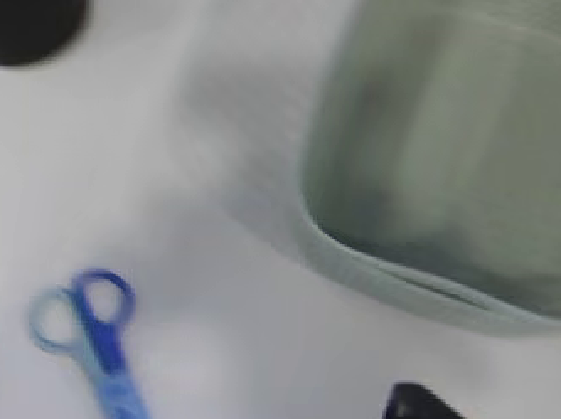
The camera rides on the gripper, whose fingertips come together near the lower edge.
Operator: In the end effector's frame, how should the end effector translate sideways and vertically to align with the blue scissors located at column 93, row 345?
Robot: Left by 2.8 cm, then down by 14.4 cm.
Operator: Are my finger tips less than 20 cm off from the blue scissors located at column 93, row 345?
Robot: No.
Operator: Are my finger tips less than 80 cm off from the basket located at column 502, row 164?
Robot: Yes.
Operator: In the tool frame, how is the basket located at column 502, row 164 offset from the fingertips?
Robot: Right by 18.3 cm, then down by 7.0 cm, then forward by 30.2 cm.
